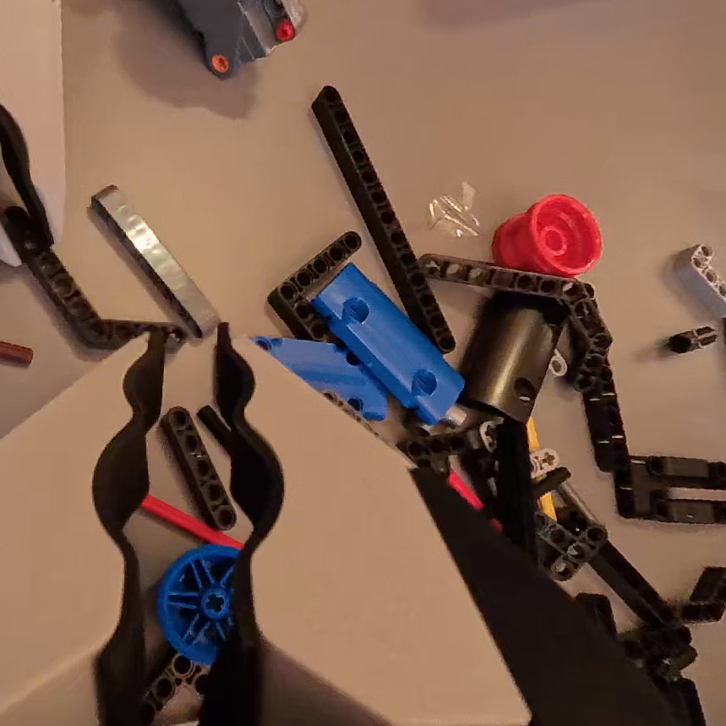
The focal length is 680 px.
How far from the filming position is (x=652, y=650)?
10.29 inches

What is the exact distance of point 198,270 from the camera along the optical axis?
21.7 cm

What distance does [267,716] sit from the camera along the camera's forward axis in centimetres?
7.2

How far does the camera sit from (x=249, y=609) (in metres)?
0.074

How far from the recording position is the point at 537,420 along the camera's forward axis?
0.272 metres

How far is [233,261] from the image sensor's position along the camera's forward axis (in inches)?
8.83

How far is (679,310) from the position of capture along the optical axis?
324 millimetres

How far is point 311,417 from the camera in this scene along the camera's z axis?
0.105m
